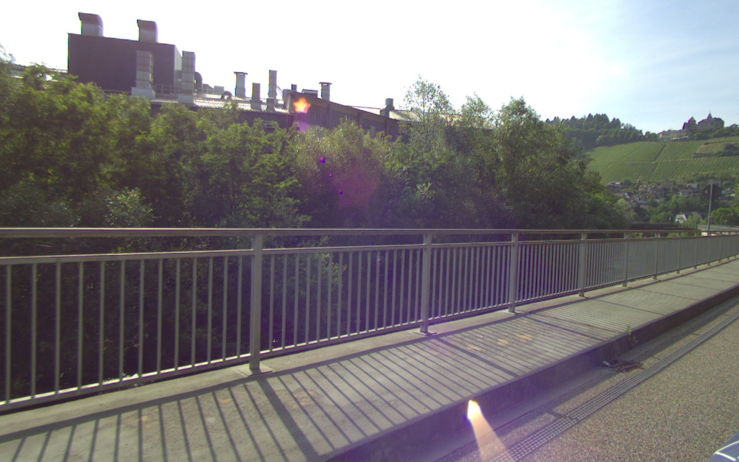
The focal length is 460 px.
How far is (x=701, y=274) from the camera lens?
12.8 meters

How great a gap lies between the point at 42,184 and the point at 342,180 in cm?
1546

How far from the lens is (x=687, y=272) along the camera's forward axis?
43.1 ft

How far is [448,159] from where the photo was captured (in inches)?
1400

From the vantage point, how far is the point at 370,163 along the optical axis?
107 ft

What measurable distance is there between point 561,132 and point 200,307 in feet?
142

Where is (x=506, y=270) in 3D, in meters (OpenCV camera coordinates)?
(1.97, 0.54, 6.70)

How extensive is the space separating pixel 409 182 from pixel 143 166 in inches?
713

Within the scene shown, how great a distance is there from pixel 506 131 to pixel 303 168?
68.1 ft

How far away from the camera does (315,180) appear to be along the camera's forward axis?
87.0 ft

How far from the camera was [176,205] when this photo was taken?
21.4m

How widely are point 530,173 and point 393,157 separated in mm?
12048

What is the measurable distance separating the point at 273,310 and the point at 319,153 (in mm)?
13122

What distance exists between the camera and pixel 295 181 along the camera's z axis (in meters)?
27.0

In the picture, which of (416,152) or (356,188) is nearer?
(356,188)

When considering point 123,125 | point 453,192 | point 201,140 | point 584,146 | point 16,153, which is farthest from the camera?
point 584,146

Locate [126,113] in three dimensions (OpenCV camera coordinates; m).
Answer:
(-12.26, -5.73, 23.02)

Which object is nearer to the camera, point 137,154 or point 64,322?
point 64,322

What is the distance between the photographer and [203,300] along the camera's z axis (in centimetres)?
1960

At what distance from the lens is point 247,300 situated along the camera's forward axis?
1878 cm

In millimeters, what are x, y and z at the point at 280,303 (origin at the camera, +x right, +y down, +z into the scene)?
(-3570, 2806, 18460)

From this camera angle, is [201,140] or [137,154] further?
[201,140]

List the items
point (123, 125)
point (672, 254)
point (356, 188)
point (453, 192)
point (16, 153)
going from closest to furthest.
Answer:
1. point (672, 254)
2. point (16, 153)
3. point (123, 125)
4. point (356, 188)
5. point (453, 192)
